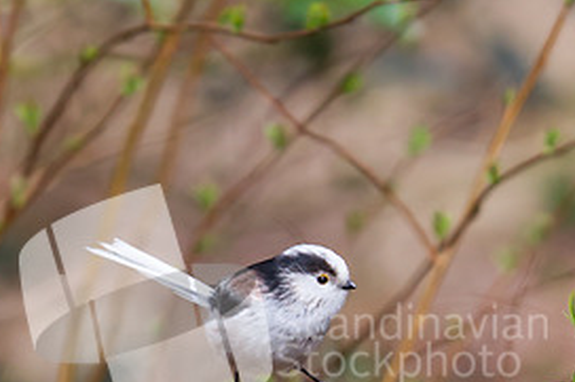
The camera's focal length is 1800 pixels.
**For this image, determine the depth of the bird. [millimetres]**
865 mm

